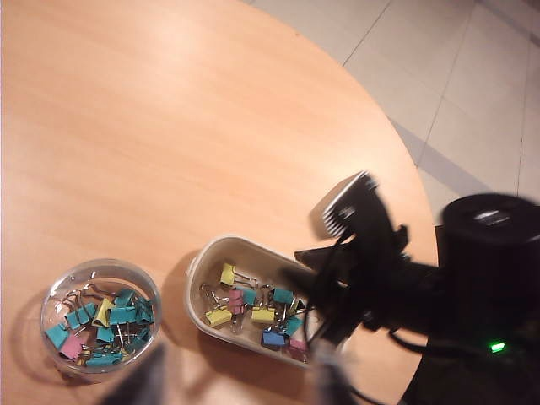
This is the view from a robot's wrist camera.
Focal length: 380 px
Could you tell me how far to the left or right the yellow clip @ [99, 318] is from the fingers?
Left: 6.3 inches
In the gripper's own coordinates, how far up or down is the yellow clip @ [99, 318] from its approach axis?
Down: 7.5 inches
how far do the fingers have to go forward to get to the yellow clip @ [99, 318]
7.8 inches
